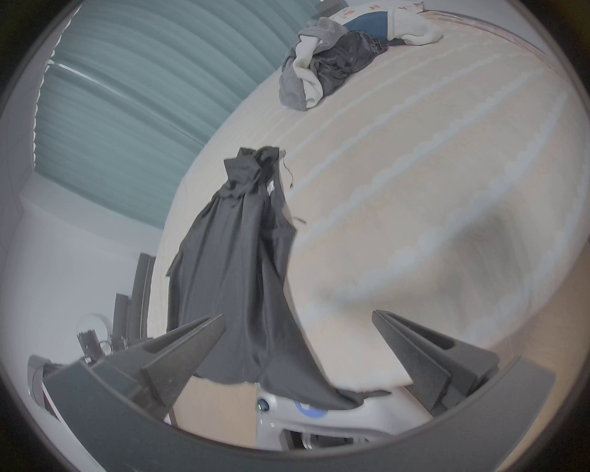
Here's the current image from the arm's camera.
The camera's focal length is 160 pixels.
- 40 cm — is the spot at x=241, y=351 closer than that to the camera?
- Yes
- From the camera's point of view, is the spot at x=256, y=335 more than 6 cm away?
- Yes
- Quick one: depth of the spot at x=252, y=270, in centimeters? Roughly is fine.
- 19 cm
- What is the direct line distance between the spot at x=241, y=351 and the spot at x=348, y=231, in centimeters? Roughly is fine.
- 20 cm
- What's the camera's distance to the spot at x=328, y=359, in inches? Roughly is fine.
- 5 in
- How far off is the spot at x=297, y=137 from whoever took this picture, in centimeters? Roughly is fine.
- 26 cm
